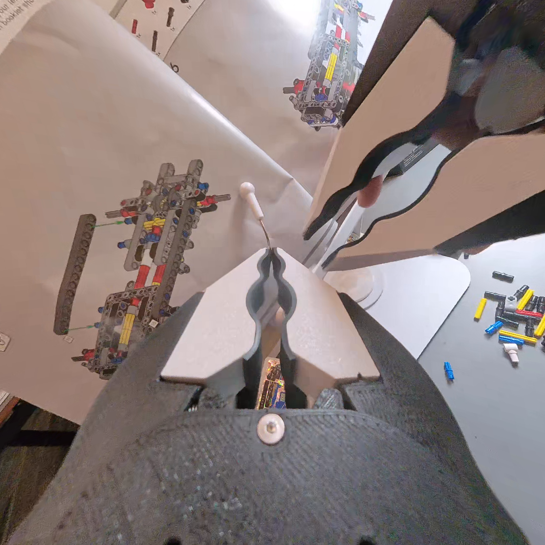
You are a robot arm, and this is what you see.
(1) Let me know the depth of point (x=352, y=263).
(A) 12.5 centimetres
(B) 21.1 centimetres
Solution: A
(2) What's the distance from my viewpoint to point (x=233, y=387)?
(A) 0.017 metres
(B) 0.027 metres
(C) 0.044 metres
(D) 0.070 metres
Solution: D
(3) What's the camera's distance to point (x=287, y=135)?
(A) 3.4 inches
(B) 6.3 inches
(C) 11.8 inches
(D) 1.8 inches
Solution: B
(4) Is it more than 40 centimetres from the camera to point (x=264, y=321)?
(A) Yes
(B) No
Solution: B
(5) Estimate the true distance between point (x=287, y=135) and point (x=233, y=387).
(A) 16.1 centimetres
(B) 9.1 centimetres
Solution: A
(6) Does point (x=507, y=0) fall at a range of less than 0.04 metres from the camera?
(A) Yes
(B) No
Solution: B
